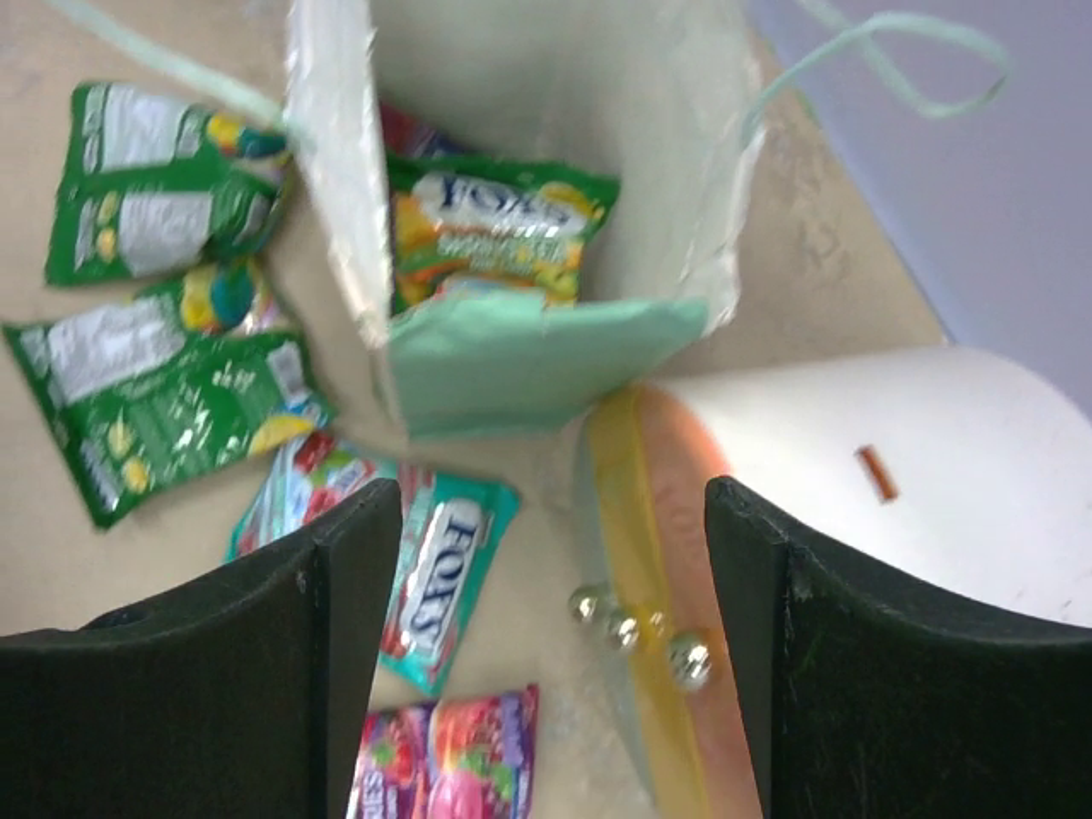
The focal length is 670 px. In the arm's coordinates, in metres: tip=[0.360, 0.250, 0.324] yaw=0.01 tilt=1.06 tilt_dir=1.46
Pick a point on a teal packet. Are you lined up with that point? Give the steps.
Teal packet: pixel (456, 519)
Going straight down, the gripper lands at: (466, 513)
Error right in the picture ≈ -0.006 m
Error up in the picture ≈ -0.004 m
Picture right, in the arm's axes = (cos(yaw), sin(yaw)) = (cos(0.01), sin(0.01)) = (1.000, 0.010)
Picture up, in the arm's axes = (-sin(yaw), cos(yaw)) = (-0.010, 1.000)
Move = error right × picture right + error up × picture up = -0.006 × (1.000, 0.010) + (-0.004) × (-0.010, 1.000) = (-0.006, -0.004) m
Target = tip + move = (0.360, 0.250) + (-0.006, -0.004) = (0.354, 0.246) m
Length of the move = √((-0.006)² + (-0.004)²) = 0.007 m
Lined up (within 0.02 m)? 0.007 < 0.02, so yes
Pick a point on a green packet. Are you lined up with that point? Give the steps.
Green packet: pixel (161, 391)
Going straight down, the gripper lands at: (466, 513)
Error right in the picture ≈ -0.183 m
Error up in the picture ≈ 0.072 m
Picture right, in the arm's axes = (cos(yaw), sin(yaw)) = (cos(0.01), sin(0.01)) = (1.000, 0.010)
Picture up, in the arm's axes = (-sin(yaw), cos(yaw)) = (-0.010, 1.000)
Move = error right × picture right + error up × picture up = -0.183 × (1.000, 0.010) + 0.072 × (-0.010, 1.000) = (-0.184, 0.070) m
Target = tip + move = (0.360, 0.250) + (-0.184, 0.070) = (0.176, 0.320) m
Length of the move = √((-0.184)² + 0.070²) = 0.197 m
Lined up (within 0.02 m)? 0.197 ≥ 0.02, so no
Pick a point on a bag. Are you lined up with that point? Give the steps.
Bag: pixel (638, 92)
Going straight down, the gripper lands at: (466, 513)
Error right in the picture ≈ 0.073 m
Error up in the picture ≈ 0.204 m
Picture right, in the arm's axes = (cos(yaw), sin(yaw)) = (cos(0.01), sin(0.01)) = (1.000, 0.010)
Picture up, in the arm's axes = (-sin(yaw), cos(yaw)) = (-0.010, 1.000)
Move = error right × picture right + error up × picture up = 0.073 × (1.000, 0.010) + 0.204 × (-0.010, 1.000) = (0.071, 0.205) m
Target = tip + move = (0.360, 0.250) + (0.071, 0.205) = (0.431, 0.455) m
Length of the move = √(0.071² + 0.205²) = 0.217 m
Lined up (within 0.02 m)? 0.217 ≥ 0.02, so no
